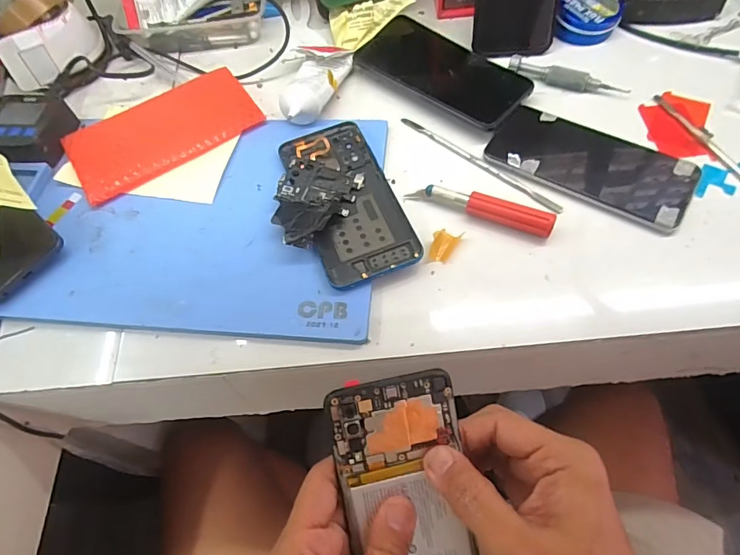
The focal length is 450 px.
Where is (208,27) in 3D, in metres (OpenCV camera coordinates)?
(-0.181, -0.280, 0.505)

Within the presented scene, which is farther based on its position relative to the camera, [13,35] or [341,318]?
[13,35]

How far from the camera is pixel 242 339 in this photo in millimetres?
332

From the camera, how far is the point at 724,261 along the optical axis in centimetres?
34.3

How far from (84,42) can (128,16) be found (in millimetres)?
56

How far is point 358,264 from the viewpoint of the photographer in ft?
1.146

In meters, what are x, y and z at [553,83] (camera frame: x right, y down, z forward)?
(0.176, -0.186, 0.444)

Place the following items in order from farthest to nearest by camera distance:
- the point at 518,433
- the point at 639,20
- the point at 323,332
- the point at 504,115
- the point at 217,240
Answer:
the point at 639,20 > the point at 504,115 > the point at 217,240 > the point at 323,332 > the point at 518,433

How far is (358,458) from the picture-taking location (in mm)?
256

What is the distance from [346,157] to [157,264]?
0.185 meters

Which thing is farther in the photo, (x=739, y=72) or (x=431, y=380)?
(x=739, y=72)

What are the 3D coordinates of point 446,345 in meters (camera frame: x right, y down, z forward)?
(0.054, 0.049, 0.325)

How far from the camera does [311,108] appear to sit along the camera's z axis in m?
0.413

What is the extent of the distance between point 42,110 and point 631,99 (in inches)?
21.76

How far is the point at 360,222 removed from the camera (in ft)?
1.211

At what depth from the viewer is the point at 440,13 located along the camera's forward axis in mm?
511

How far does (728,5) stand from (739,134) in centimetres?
18.9

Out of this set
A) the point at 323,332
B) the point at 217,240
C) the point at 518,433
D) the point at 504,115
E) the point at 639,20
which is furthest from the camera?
the point at 639,20

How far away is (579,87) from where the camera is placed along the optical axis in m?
0.438

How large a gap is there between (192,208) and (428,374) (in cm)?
25.6

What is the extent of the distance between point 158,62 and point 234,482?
0.470 metres

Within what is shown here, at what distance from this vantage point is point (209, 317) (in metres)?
0.337
